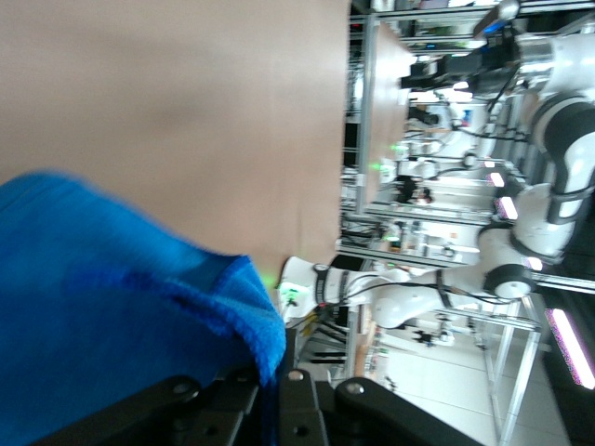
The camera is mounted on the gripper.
towel in view = yes
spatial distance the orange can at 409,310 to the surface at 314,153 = not found
